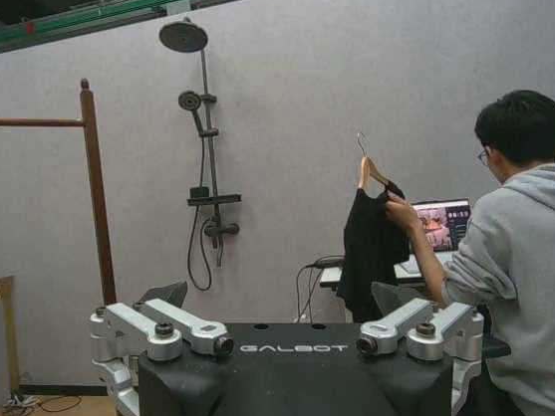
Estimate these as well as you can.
Input: So which is further, the garment at <371, 249> or the point at <411, 171>?
Output: The point at <411, 171>
Input: what's the real distance the garment at <371, 249> to the point at <257, 72>
A rough figure will do.
Output: About 5 feet
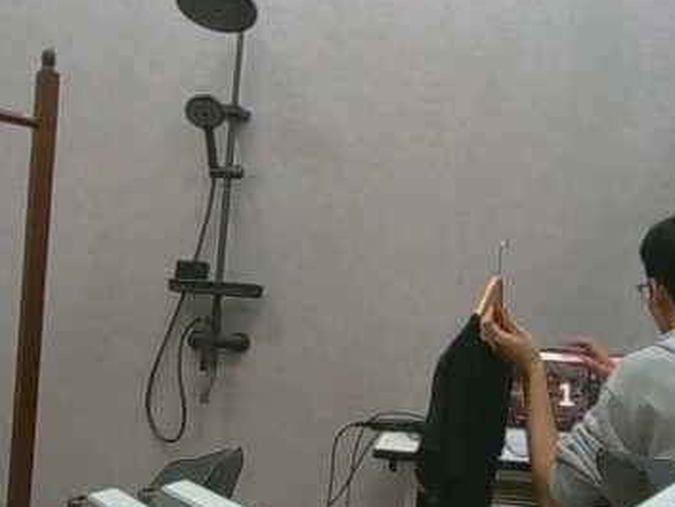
Input: So which is further, the point at <20, 458> or the point at <549, 228>?
Output: The point at <549, 228>
Input: what's the real distance the point at <20, 458> to the point at <205, 264>
A rough figure will do.
Output: About 3 feet
